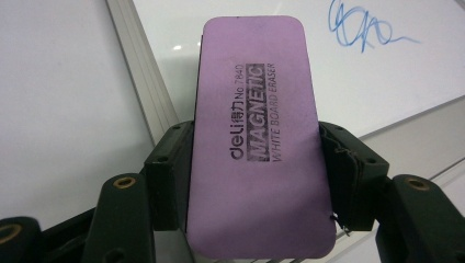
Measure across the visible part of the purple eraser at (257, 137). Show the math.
Real span ≈ 4.8 cm
Opposite edges: (194, 137), (319, 137)
Span in the image = 319 − 194 = 125 px
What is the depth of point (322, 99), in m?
0.18
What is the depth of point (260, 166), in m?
0.09
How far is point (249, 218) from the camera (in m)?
0.08
